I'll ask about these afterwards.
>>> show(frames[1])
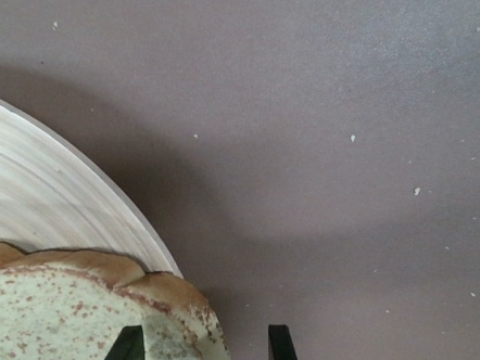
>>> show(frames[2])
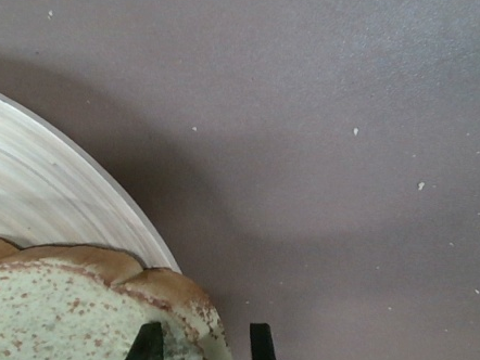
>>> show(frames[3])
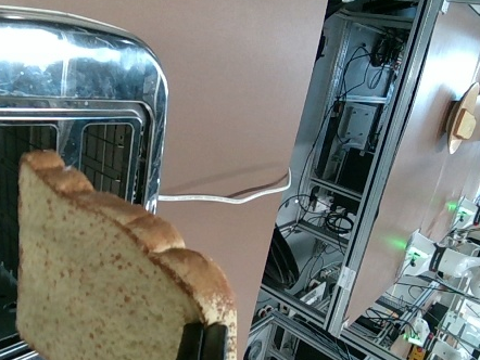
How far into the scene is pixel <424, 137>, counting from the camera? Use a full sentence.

Pixel <424, 137> appears at a camera distance of 1464 millimetres.

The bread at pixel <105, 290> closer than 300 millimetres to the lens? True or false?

True.

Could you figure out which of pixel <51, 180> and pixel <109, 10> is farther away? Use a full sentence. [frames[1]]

Between pixel <51, 180> and pixel <109, 10>, the object deeper in the scene is pixel <109, 10>.

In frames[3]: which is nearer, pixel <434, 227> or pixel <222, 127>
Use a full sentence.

Weighing pixel <434, 227> against pixel <222, 127> for camera distance, the nearer is pixel <222, 127>.

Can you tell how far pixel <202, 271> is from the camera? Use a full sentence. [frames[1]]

In camera coordinates, pixel <202, 271> has a depth of 214 millimetres.

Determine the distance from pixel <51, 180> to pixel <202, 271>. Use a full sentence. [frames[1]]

The straight-line distance between pixel <51, 180> and pixel <202, 271> is 87 millimetres.

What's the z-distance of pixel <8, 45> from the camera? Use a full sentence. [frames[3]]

The camera's distance to pixel <8, 45> comes out to 195 millimetres.

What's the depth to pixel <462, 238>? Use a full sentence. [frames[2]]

From the look of it, pixel <462, 238> is 205 millimetres from the camera.

